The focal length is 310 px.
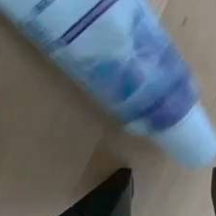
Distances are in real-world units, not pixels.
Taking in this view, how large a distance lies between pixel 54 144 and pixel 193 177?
0.06 metres

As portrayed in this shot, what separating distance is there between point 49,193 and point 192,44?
0.198 ft

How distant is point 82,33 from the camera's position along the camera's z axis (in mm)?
70

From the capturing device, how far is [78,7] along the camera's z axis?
0.07 meters

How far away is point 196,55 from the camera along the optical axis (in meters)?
0.10

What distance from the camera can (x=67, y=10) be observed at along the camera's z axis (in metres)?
0.07

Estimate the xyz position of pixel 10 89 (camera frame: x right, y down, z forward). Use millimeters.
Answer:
(-22, -4, 74)

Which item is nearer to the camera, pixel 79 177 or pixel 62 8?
pixel 62 8

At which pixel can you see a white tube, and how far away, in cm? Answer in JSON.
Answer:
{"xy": [110, 59], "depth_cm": 7.5}

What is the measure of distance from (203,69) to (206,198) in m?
0.05

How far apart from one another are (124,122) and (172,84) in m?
0.02

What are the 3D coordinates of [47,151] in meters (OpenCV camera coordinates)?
(-0.015, 0.011, 0.081)

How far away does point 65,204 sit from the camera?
88 mm

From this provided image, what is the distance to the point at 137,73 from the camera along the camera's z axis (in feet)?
0.25

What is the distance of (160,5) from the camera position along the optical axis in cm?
8.7

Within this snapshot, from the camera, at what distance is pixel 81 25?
0.227ft
